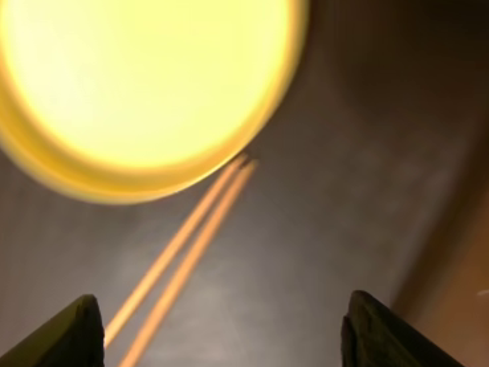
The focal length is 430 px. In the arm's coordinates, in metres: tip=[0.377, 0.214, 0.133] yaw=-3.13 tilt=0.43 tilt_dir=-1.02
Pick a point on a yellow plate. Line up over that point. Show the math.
Yellow plate: at (133, 37)
Where the gripper would land: (277, 222)
Error right in the image: about -0.081 m
Error up in the image: about 0.101 m
Image right, in the arm's axes = (cos(yaw), sin(yaw)) = (cos(-3.13), sin(-3.13)) = (-1.000, -0.012)
Image up, in the arm's axes = (-sin(yaw), cos(yaw)) = (0.012, -1.000)
Move = error right * image right + error up * image up = -0.081 * (-1.000, -0.012) + 0.101 * (0.012, -1.000) = (0.082, -0.100) m
Goal = tip + move = (0.377, 0.214) + (0.082, -0.100) = (0.459, 0.114) m
Length of the move = sqrt(0.082^2 + (-0.100)^2) = 0.129 m
Lined up before the move (within 0.02 m)? 0.129 >= 0.02, so no
